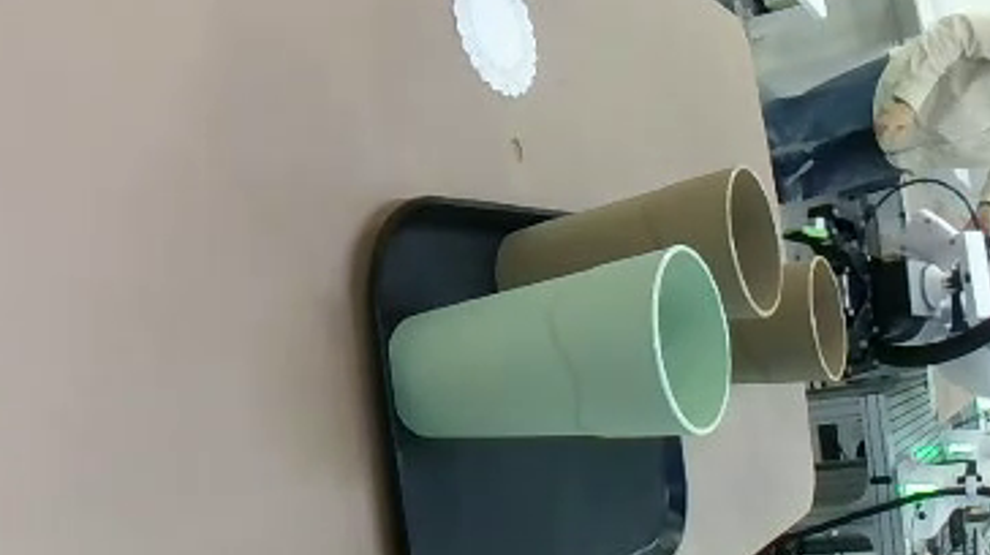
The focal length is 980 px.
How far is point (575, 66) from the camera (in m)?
0.735
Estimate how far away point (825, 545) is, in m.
2.701
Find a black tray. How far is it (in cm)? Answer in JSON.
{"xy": [526, 531], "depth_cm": 59.0}
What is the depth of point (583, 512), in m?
0.653
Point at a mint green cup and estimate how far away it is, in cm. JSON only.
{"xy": [610, 349], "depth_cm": 42.0}
